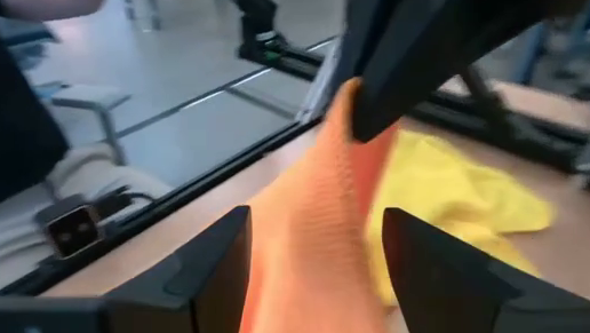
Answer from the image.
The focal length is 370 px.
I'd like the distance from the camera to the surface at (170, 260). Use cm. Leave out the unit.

7.8

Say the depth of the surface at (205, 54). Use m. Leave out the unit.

3.013

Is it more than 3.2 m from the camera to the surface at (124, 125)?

No

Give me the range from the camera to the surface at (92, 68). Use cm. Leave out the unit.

289.8

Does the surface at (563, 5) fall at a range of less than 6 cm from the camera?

No

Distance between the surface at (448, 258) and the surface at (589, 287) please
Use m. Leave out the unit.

0.318

